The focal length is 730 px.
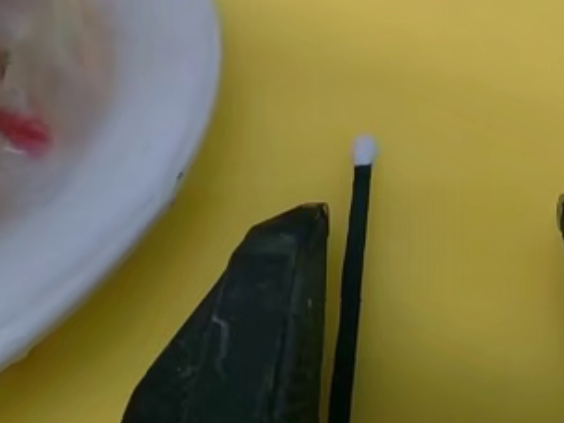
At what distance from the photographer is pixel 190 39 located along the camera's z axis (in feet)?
0.398

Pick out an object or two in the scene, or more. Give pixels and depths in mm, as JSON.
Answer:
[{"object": "dark match", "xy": [347, 301], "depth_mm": 104}]

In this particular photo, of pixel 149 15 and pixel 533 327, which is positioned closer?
pixel 533 327

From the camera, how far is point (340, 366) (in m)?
0.099

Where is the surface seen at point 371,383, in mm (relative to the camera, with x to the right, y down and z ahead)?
(12, 23, 97)

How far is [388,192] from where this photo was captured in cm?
11.5

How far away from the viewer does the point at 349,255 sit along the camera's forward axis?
0.353 feet

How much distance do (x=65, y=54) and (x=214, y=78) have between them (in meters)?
0.022

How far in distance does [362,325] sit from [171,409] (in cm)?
4.2

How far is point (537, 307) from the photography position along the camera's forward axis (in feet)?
0.331

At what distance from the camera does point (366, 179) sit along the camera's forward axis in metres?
0.114

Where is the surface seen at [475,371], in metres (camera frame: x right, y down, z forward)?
(0.026, 0.021, 0.096)

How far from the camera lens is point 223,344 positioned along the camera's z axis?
0.228 feet

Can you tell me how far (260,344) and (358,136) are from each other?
60mm

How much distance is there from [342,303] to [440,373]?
0.017m

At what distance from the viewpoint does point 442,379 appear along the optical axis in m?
0.096
